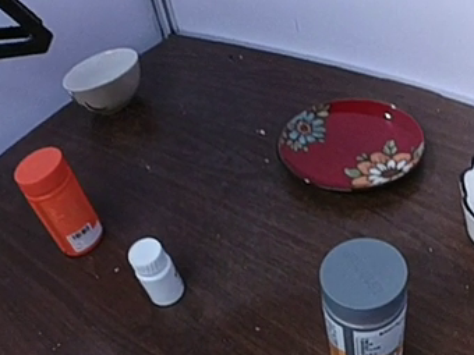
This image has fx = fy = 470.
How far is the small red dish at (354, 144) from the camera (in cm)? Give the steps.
Physical size ≈ 15.4 cm
Edge pixels: (279, 146), (423, 146)
Size in the image = 423 - 279 = 144 px
Distance = focal length × physical size / size in the image = 470 × 15.4 / 144 = 50.3 cm
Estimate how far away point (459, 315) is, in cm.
35.8
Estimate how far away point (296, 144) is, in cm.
51.7
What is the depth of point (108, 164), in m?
0.56
